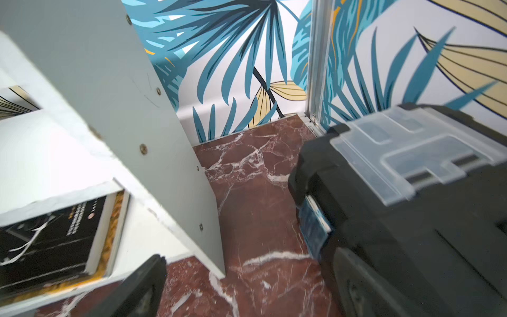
The left-right offset of the black toolbox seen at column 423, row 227 with respect to the end effector is 12.4 centimetres to the right.
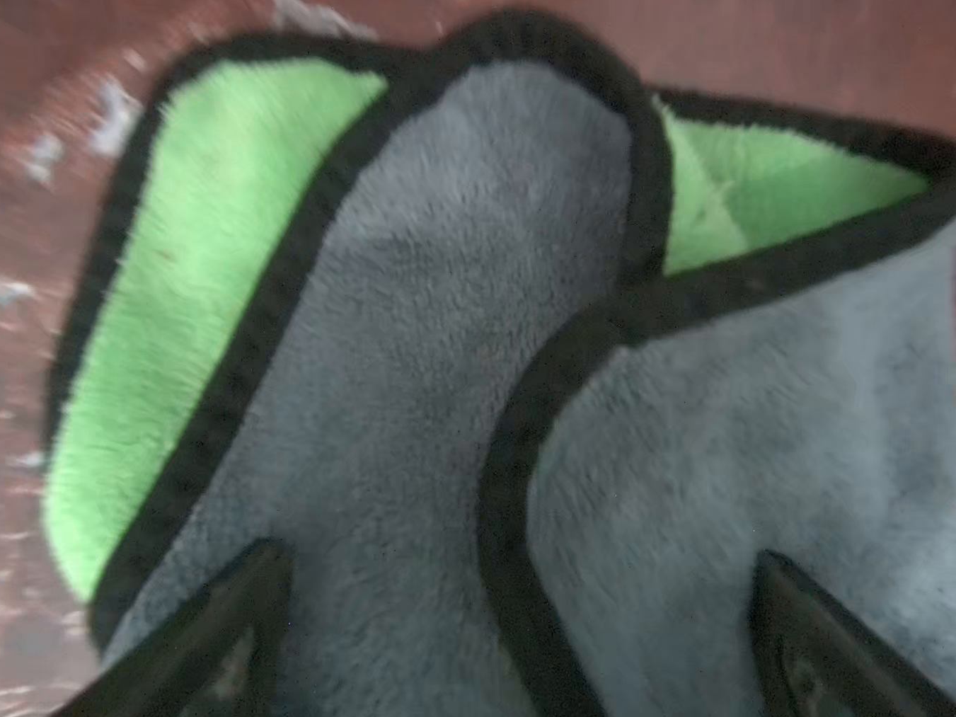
The left-right offset of the grey cloth seen at column 839, row 480 with respect to the end effector is 6.1 centimetres to the right.
